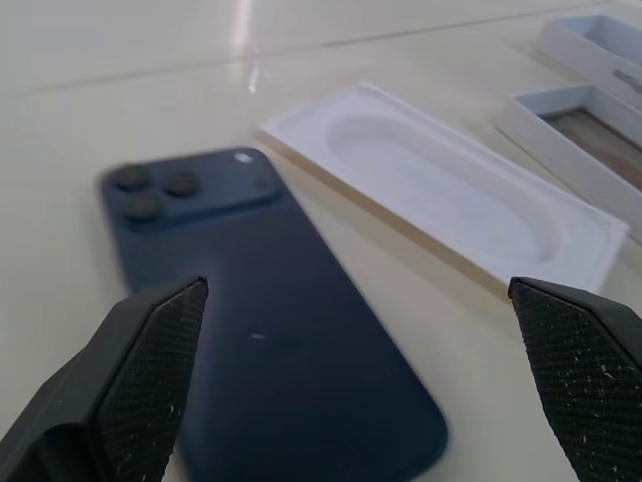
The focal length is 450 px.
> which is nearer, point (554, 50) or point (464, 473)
Point (464, 473) is closer.
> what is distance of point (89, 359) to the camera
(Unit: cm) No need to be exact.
I'd say 6 centimetres.
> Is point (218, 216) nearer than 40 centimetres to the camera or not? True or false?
True
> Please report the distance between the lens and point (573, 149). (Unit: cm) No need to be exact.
Close to 24 centimetres.
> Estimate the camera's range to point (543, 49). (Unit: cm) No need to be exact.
Maybe 40 centimetres.
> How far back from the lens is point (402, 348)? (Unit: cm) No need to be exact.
About 16 centimetres from the camera.
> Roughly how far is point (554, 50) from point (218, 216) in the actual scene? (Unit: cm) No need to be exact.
Approximately 36 centimetres.
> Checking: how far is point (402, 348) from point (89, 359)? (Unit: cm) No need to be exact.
Around 11 centimetres.
